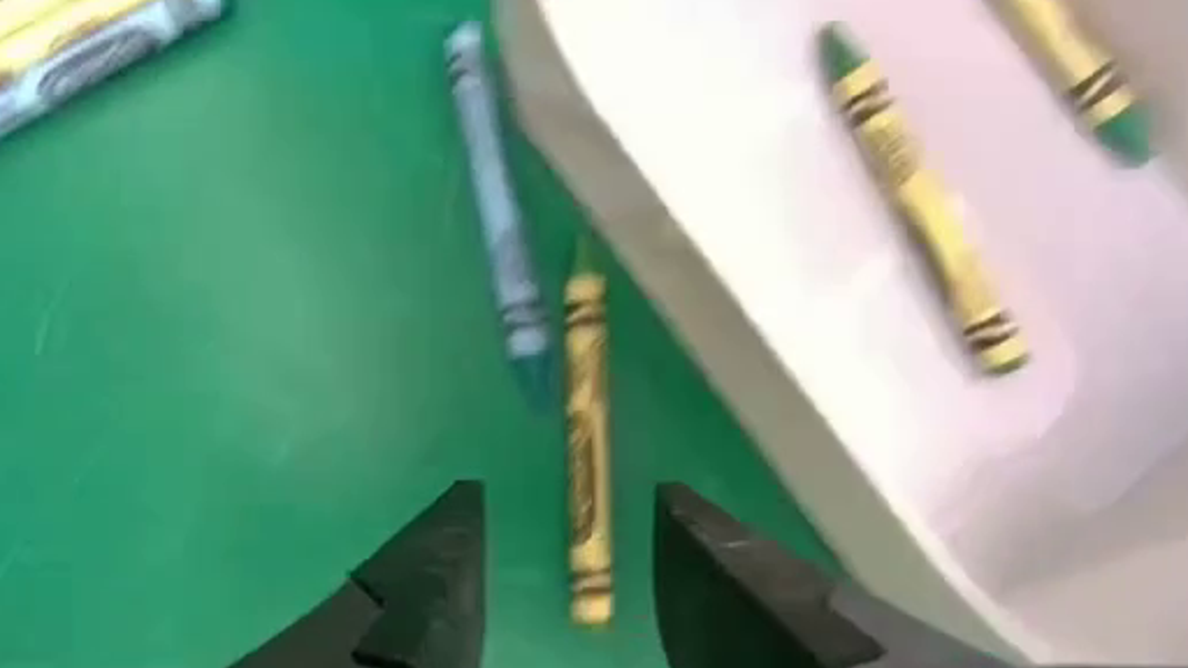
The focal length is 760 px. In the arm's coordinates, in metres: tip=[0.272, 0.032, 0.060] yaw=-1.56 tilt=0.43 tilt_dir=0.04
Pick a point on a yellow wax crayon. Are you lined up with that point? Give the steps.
Yellow wax crayon: at (585, 444)
Going straight down, the gripper lands at: (563, 495)
Offset right in the image ≈ 0.005 m
Offset up in the image ≈ 0.012 m
Image right, in the arm's axes = (cos(yaw), sin(yaw)) = (cos(-1.56), sin(-1.56)) = (0.011, -1.000)
Image up, in the arm's axes = (-sin(yaw), cos(yaw)) = (1.000, 0.011)
Move = offset right × image right + offset up × image up = 0.005 × (0.011, -1.000) + 0.012 × (1.000, 0.011) = (0.012, -0.005) m
Goal = tip + move = (0.272, 0.032) + (0.012, -0.005) = (0.284, 0.027) m
Length of the move = √(0.012² + (-0.005)²) = 0.013 m
Lined up (within 0.02 m)? 0.013 < 0.02, so yes
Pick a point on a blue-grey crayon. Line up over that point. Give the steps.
Blue-grey crayon: at (497, 214)
Going straight down, the gripper lands at: (563, 495)
Offset right in the image ≈ -0.015 m
Offset up in the image ≈ 0.064 m
Image right, in the arm's axes = (cos(yaw), sin(yaw)) = (cos(-1.56), sin(-1.56)) = (0.011, -1.000)
Image up, in the arm's axes = (-sin(yaw), cos(yaw)) = (1.000, 0.011)
Move = offset right × image right + offset up × image up = -0.015 × (0.011, -1.000) + 0.064 × (1.000, 0.011) = (0.064, 0.016) m
Goal = tip + move = (0.272, 0.032) + (0.064, 0.016) = (0.336, 0.048) m
Length of the move = √(0.064² + 0.016²) = 0.066 m
Lined up to begin with (within 0.02 m)? 0.066 ≥ 0.02, so no
